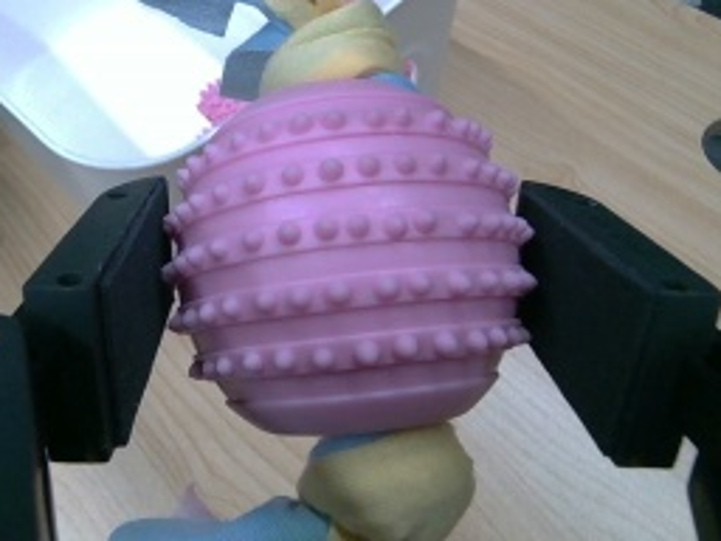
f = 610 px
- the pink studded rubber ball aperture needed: 0.05 metres
